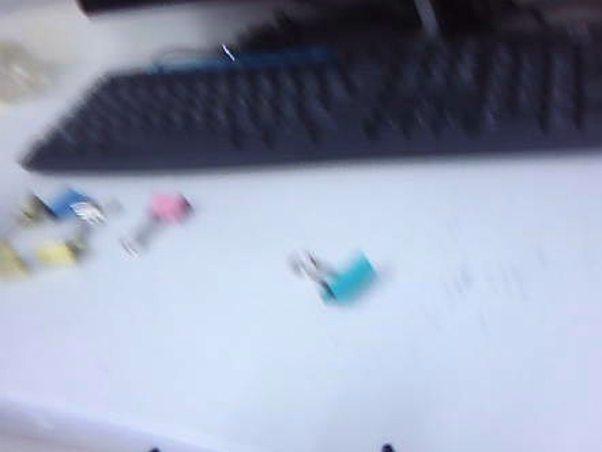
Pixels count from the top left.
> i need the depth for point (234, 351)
Roughly 29.1 cm
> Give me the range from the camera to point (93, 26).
Roughly 71.4 cm
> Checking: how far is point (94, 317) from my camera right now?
Roughly 33.9 cm
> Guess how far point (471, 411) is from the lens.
Roughly 23.3 cm
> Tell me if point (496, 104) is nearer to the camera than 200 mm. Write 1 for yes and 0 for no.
0
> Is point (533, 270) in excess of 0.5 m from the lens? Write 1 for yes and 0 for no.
0
